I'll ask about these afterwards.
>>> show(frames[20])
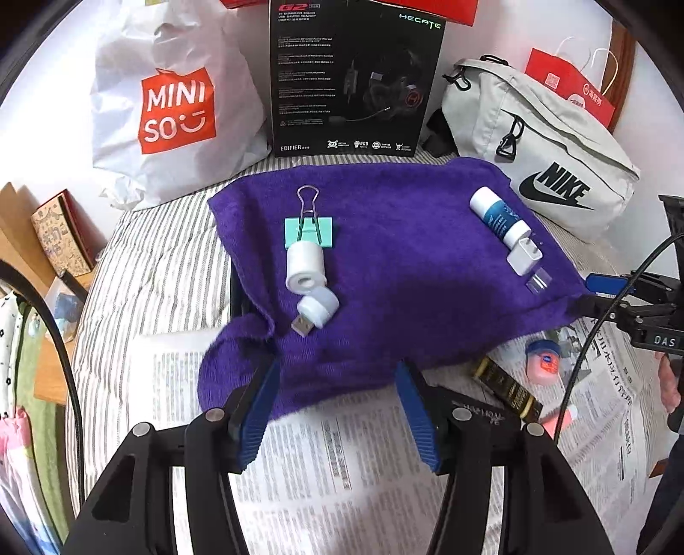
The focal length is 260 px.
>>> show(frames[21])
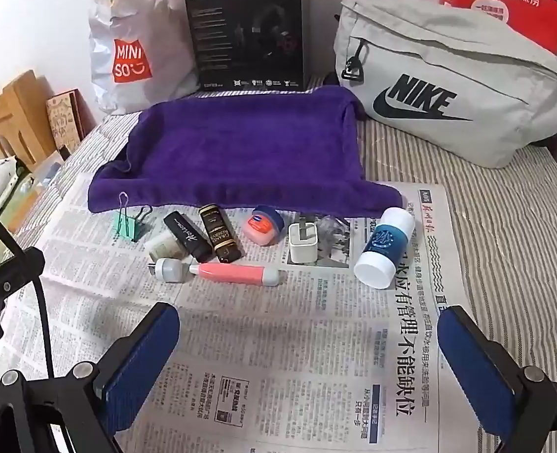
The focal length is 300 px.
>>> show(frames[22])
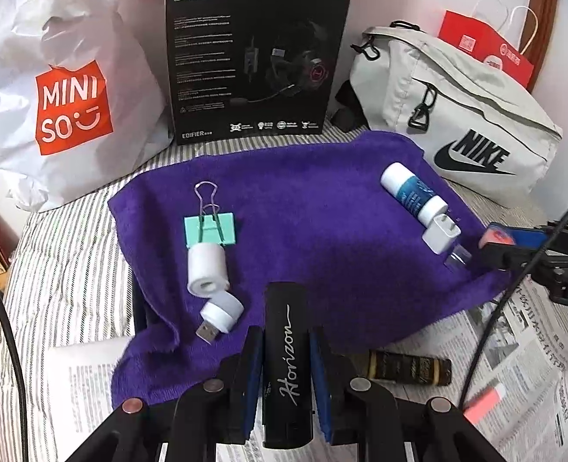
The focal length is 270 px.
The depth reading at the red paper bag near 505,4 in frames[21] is 283 millimeters.
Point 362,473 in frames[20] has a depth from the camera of 131 millimeters.
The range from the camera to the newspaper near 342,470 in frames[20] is 132 millimeters.
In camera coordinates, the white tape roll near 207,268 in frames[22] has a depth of 176 millimeters.
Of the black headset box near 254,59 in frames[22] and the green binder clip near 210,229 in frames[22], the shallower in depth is the green binder clip.
